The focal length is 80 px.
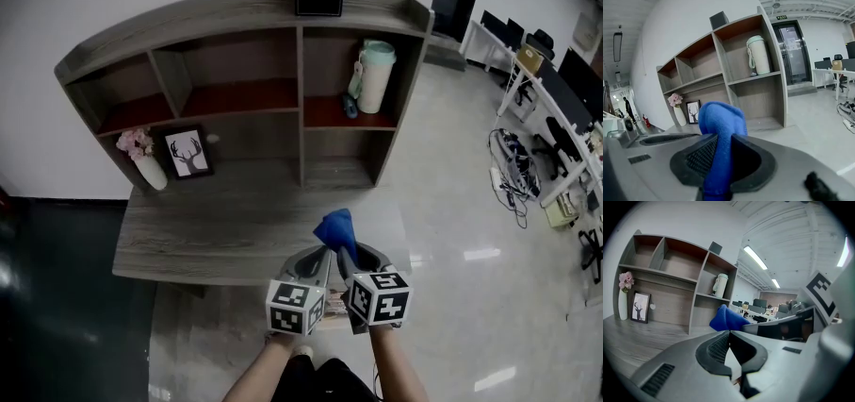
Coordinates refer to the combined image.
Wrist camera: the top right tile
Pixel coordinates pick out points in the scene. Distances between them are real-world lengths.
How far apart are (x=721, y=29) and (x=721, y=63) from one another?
17.4 cm

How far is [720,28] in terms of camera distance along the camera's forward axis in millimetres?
288

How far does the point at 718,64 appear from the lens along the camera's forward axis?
48.3cm

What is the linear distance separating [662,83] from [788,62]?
3566 mm

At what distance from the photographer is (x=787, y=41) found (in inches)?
82.33

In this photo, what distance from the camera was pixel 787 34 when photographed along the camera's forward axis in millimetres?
1978

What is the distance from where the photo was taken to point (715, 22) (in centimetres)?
30.1

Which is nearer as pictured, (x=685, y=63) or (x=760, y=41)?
(x=760, y=41)

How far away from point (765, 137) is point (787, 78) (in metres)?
3.198

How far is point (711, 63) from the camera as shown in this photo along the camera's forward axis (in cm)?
49.5

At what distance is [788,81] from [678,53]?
343.3cm

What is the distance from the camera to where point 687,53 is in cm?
43.1

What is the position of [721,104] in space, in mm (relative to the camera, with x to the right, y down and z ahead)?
(-14, 7, 144)

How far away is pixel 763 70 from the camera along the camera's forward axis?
0.351 m

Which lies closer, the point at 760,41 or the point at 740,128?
the point at 740,128

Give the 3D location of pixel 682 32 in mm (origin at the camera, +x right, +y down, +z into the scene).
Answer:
(-393, -584, 471)

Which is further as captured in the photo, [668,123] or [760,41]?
[668,123]
